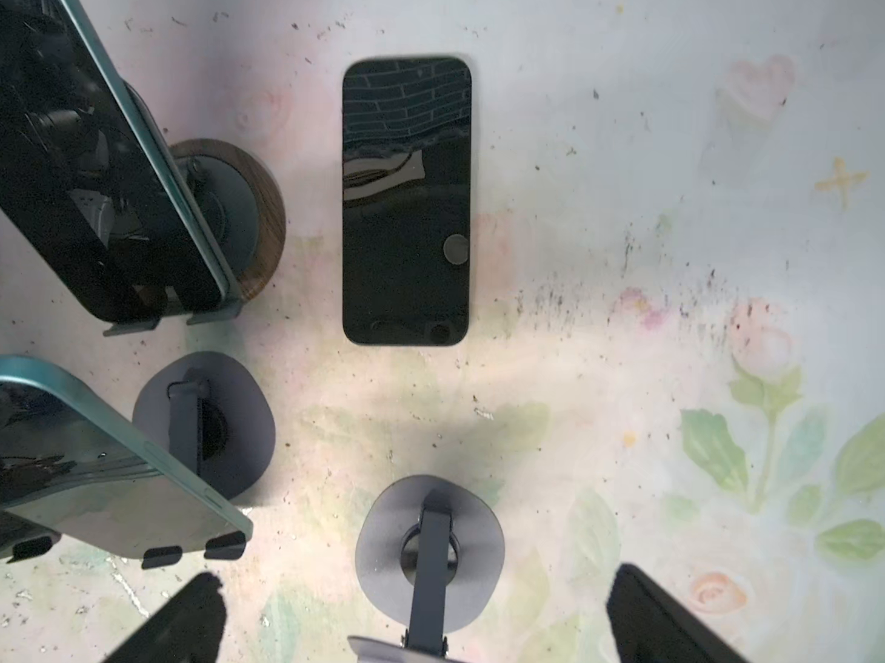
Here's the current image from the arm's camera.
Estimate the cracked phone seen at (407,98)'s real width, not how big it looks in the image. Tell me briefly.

0.071 m

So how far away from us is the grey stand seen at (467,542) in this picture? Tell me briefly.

Close to 0.237 m.

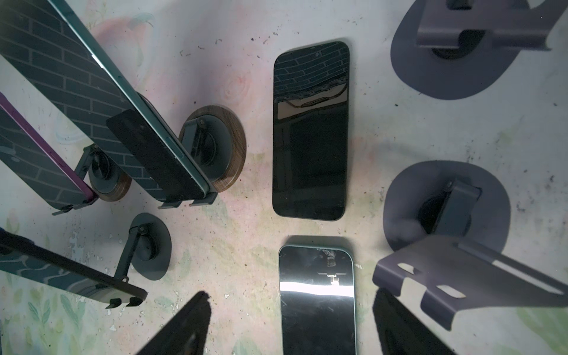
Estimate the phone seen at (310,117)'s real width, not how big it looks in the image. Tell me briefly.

0.071 m

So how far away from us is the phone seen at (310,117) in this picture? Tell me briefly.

Close to 0.186 m.

